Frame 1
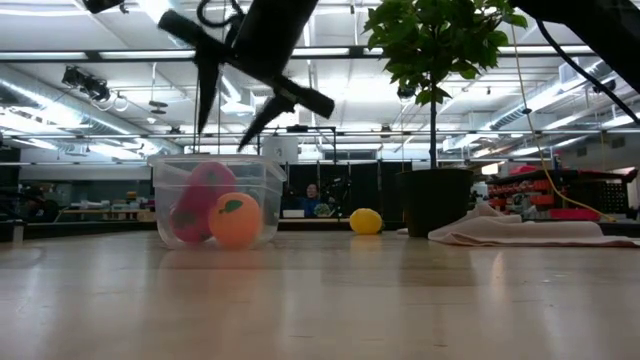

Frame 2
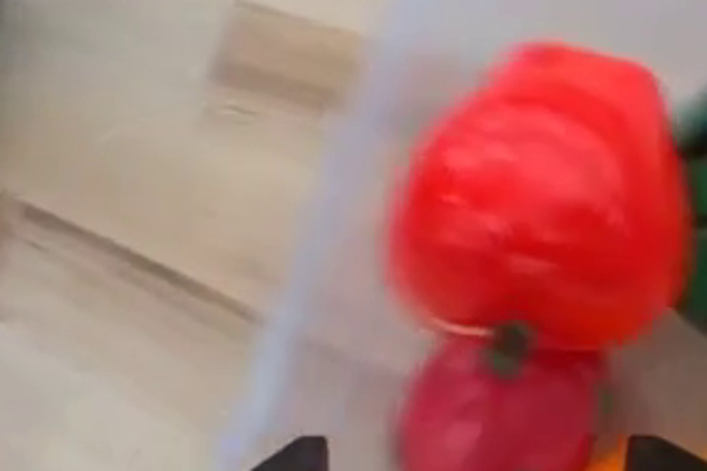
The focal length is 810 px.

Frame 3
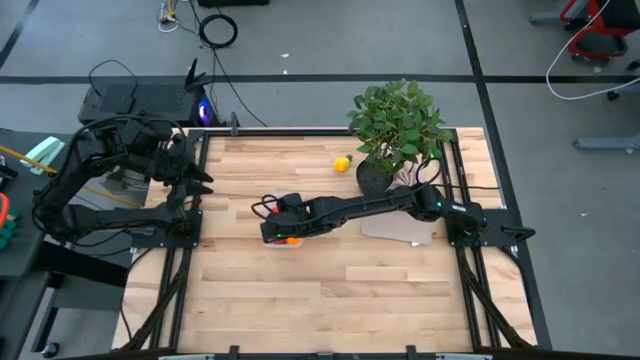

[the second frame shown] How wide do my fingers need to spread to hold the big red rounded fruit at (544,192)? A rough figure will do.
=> 52 millimeters.
